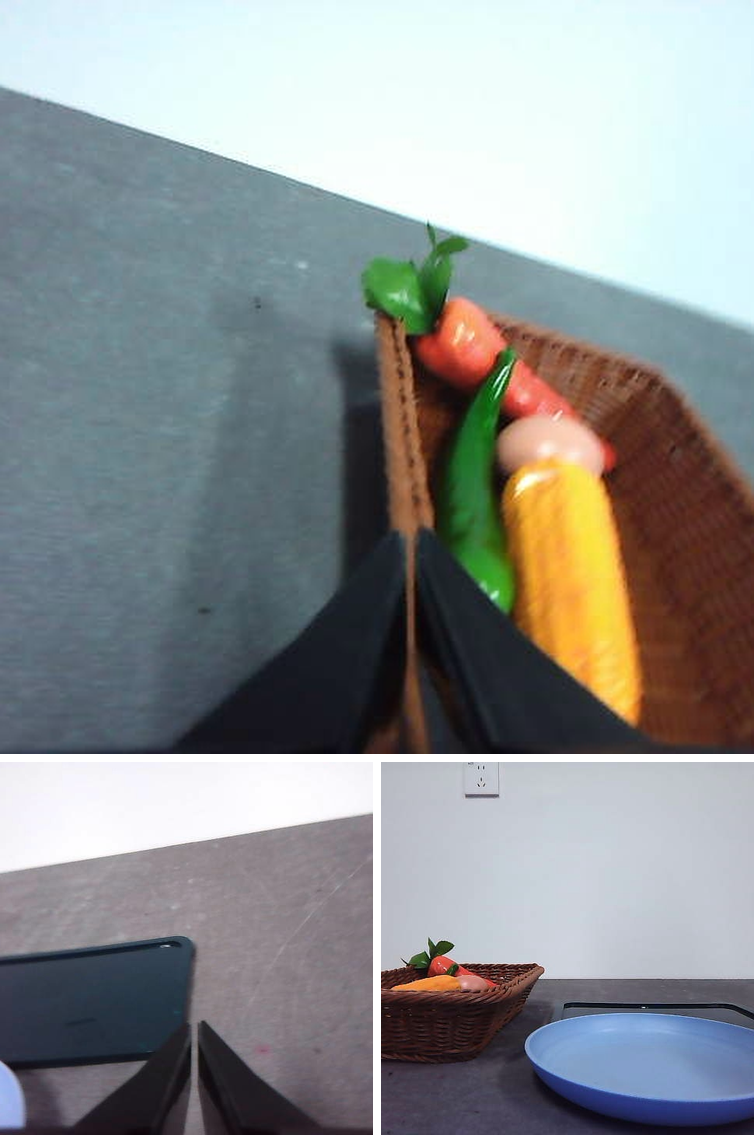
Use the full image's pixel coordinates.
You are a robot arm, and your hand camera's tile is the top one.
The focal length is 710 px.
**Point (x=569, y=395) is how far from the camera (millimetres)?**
441 mm

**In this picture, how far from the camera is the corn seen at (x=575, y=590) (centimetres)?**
26.0 cm

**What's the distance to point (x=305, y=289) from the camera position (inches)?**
20.7 in

